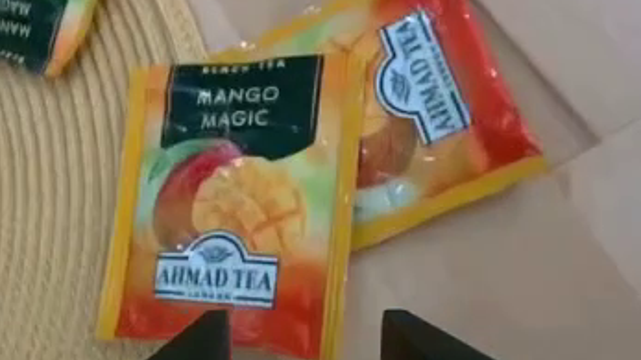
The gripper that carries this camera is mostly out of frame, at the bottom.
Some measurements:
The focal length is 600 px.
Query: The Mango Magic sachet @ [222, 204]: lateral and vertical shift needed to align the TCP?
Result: 0.020 metres left and 0.012 metres up.
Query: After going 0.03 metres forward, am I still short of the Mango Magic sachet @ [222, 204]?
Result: Yes.
